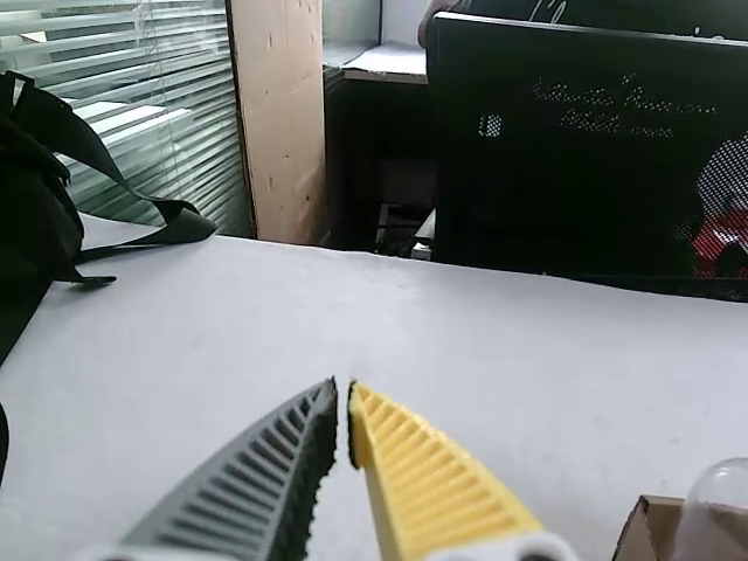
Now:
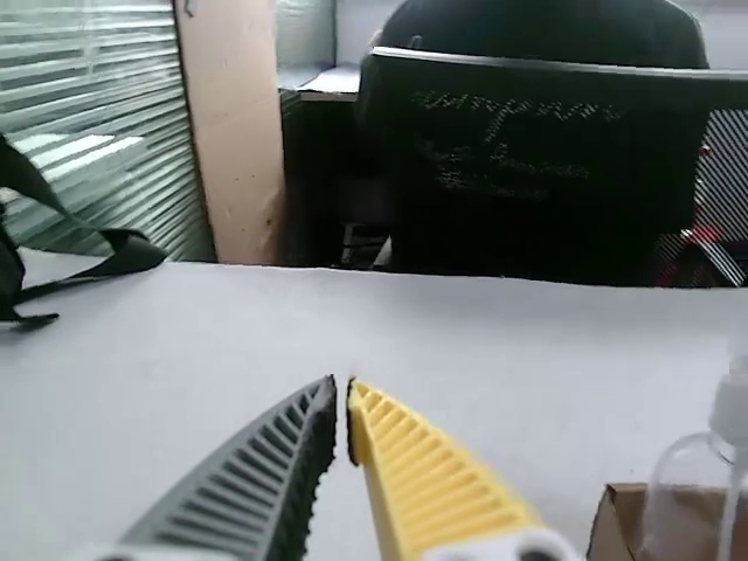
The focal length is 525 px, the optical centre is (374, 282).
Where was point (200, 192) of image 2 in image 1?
[243, 166]
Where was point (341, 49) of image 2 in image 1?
[387, 27]
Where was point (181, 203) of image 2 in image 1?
[224, 176]
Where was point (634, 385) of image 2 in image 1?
[671, 395]
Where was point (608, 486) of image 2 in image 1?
[641, 498]
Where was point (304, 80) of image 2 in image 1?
[348, 57]
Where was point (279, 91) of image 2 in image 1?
[324, 68]
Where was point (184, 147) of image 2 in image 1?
[230, 121]
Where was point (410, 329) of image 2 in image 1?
[448, 321]
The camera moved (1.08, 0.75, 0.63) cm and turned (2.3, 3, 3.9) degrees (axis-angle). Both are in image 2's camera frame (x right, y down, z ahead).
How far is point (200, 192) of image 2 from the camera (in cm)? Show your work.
Same point in image 1: (243, 166)
Lens distortion: small
Without the rotation = (243, 166) rotated by (-2.3, -3, -3.9) degrees = (208, 196)
Parallax in x = 208 - 200 = 8 px, too small to triangulate
Depth by eye ≈ 103.4 cm
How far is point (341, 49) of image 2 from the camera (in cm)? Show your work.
Same point in image 1: (387, 27)
Lens distortion: small
Without the rotation = (387, 27) rotated by (-2.3, -3, -3.9) degrees = (343, 53)
Parallax in y = 53 - 49 = 4 px, too small to triangulate
Depth by eye ≈ 203.6 cm
